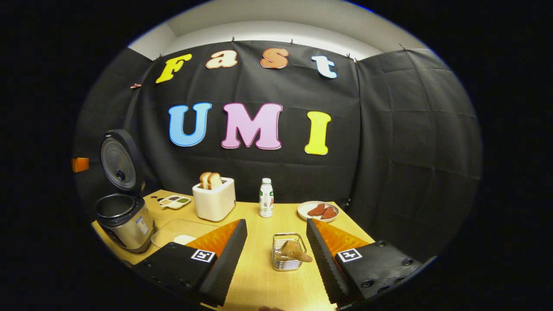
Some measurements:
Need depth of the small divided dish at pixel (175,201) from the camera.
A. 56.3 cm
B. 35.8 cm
A
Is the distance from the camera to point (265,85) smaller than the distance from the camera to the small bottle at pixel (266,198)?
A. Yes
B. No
B
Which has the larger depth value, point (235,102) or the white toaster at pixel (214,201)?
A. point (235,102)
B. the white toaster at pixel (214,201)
A
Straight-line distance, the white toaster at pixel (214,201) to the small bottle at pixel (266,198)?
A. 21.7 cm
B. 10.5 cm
A
